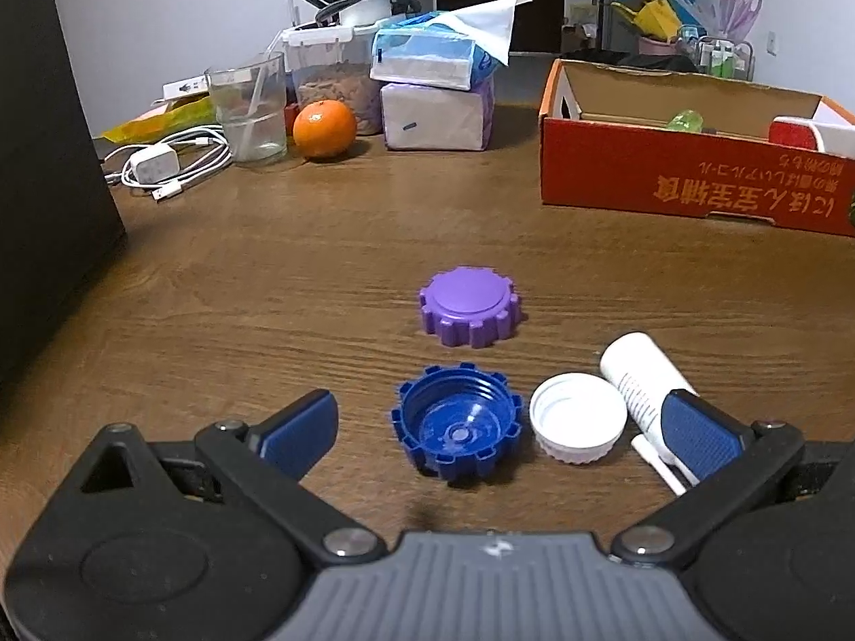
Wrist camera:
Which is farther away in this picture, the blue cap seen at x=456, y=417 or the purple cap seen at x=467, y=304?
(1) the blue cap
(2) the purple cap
(2)
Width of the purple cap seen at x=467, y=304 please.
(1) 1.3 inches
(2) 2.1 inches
(2)
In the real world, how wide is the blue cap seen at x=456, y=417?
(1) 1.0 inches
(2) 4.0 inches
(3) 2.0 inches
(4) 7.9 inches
(3)
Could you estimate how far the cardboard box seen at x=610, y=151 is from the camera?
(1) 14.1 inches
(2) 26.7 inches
(1)
